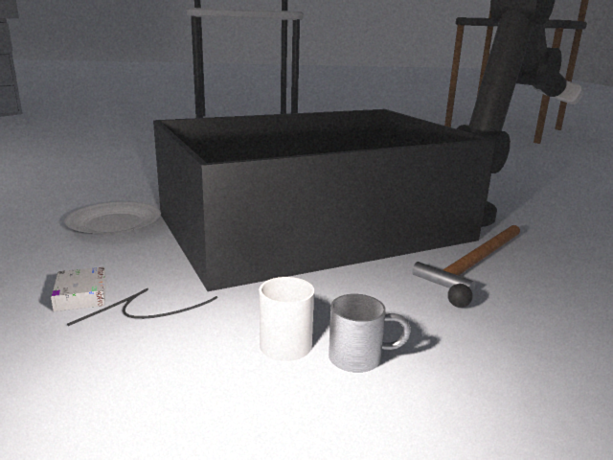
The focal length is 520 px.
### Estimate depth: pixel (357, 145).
approximately 137.2 cm

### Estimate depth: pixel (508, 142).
approximately 117.8 cm

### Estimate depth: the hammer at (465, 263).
approximately 97.0 cm

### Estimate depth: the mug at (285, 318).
approximately 68.7 cm

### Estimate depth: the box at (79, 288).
approximately 82.6 cm

